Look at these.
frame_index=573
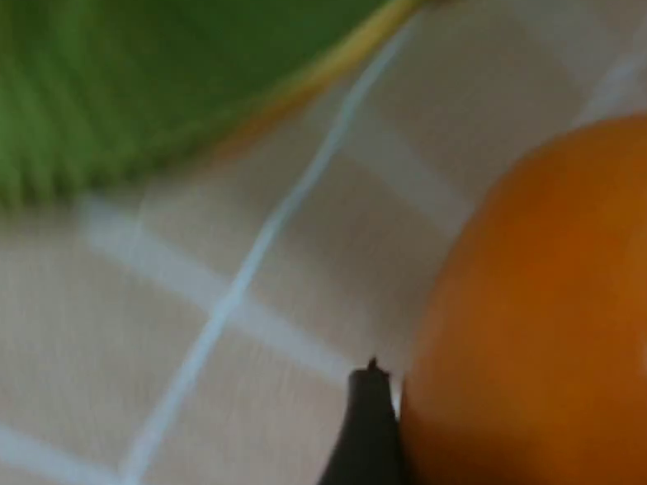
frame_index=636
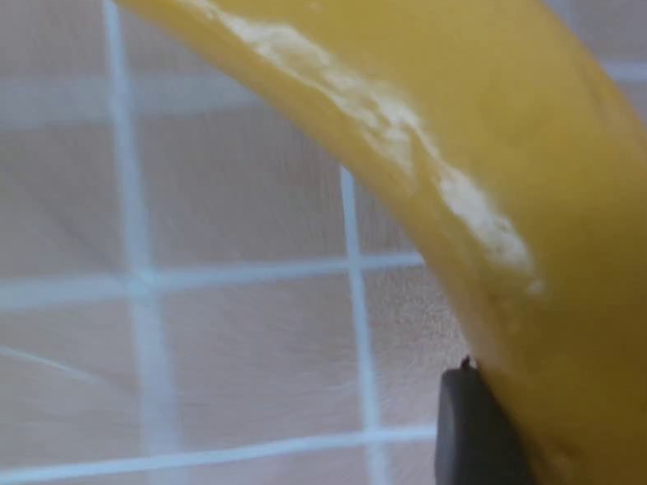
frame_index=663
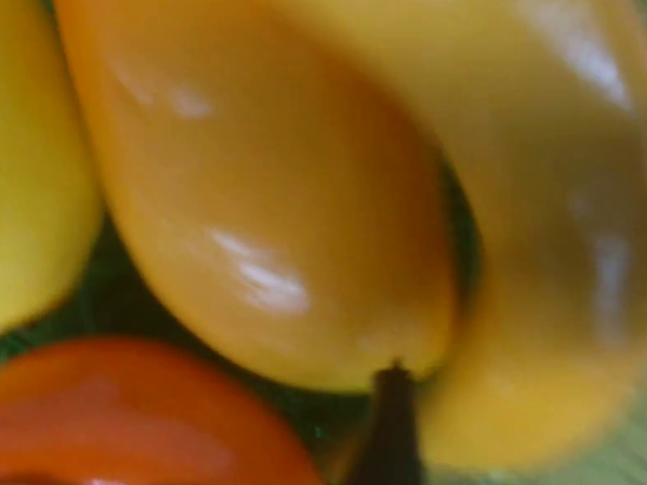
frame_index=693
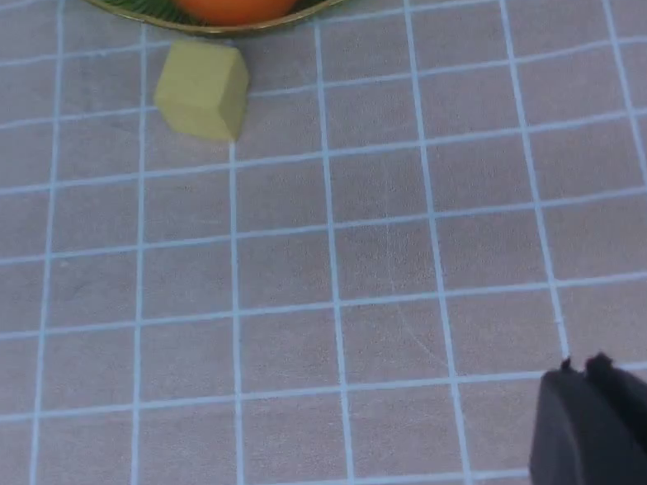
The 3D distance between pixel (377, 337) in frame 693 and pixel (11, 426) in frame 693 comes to 177 millimeters.
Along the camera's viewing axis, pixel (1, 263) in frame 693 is 378 millimeters out.
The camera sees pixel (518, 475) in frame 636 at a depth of 87 millimeters.
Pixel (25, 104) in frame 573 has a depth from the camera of 151 millimeters.
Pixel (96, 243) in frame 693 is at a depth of 375 millimeters.
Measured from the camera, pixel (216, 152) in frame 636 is 183 millimeters away.
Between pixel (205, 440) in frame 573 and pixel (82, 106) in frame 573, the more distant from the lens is pixel (205, 440) in frame 573.
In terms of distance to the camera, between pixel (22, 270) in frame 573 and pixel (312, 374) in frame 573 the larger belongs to pixel (312, 374) in frame 573.
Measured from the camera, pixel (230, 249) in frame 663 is 130 millimeters away.
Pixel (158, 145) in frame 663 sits 128 millimeters from the camera.
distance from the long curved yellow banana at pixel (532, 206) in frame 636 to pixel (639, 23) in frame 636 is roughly 123 millimeters
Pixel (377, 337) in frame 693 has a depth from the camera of 340 millimeters.
